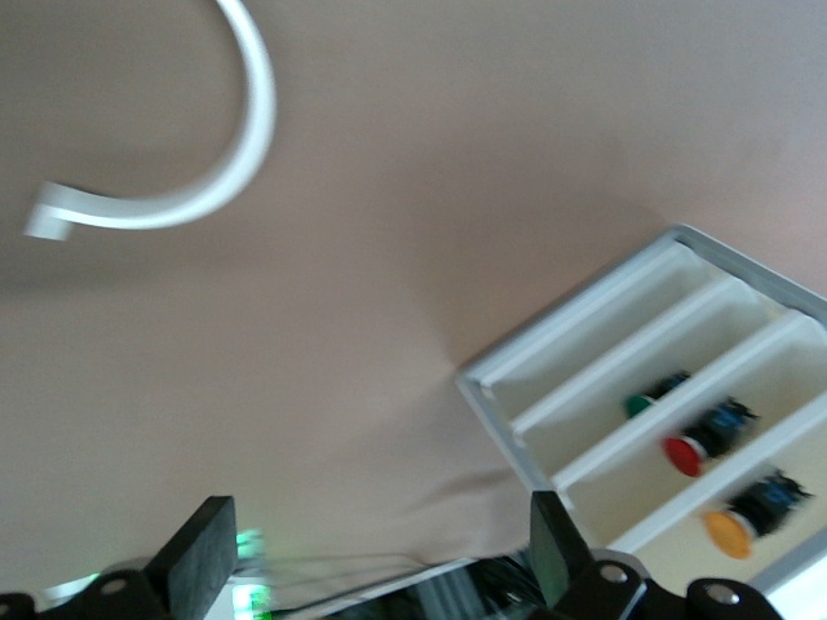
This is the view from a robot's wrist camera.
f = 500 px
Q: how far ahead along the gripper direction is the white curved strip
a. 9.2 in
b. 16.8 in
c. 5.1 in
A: c. 5.1 in
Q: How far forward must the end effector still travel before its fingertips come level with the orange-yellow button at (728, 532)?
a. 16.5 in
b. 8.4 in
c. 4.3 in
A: b. 8.4 in
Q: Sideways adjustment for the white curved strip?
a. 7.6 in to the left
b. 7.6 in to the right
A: a. 7.6 in to the left
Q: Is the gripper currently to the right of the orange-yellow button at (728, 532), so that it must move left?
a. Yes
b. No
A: b. No
